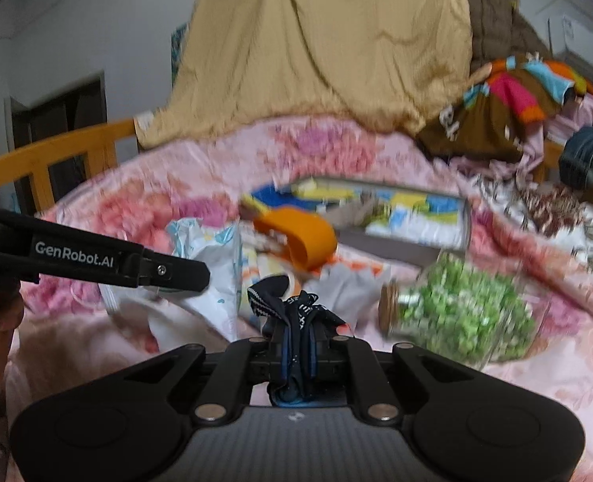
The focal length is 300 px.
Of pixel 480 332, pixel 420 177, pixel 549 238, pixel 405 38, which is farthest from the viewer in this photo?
pixel 405 38

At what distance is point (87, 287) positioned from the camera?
257 millimetres

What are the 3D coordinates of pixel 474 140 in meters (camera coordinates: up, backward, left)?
(0.247, -0.586, -0.427)

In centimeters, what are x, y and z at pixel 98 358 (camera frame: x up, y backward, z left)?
(-9.4, -18.7, 16.3)

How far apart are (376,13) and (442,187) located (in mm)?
884

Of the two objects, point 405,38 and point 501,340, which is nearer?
point 501,340

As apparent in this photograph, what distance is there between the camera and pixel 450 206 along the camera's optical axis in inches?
19.90

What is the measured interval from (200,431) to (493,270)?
1.004 feet

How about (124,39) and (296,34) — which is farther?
(124,39)

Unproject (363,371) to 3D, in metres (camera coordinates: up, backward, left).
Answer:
(-0.035, -0.072, -0.018)

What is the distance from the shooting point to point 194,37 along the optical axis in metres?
1.042

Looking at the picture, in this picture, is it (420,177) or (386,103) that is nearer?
(420,177)

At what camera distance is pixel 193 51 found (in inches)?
41.32

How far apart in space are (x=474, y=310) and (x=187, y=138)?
87.0 cm

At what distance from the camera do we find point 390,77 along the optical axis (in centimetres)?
92.1

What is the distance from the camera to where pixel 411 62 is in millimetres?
881

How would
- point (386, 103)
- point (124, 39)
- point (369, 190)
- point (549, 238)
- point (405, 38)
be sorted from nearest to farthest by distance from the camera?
1. point (549, 238)
2. point (369, 190)
3. point (386, 103)
4. point (405, 38)
5. point (124, 39)

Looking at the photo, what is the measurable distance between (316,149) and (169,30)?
1138 mm

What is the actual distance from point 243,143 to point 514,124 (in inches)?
28.55

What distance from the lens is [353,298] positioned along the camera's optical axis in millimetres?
232

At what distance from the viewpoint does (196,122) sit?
2.942ft

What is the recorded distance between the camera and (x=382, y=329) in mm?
255

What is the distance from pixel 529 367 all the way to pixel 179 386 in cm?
27.7
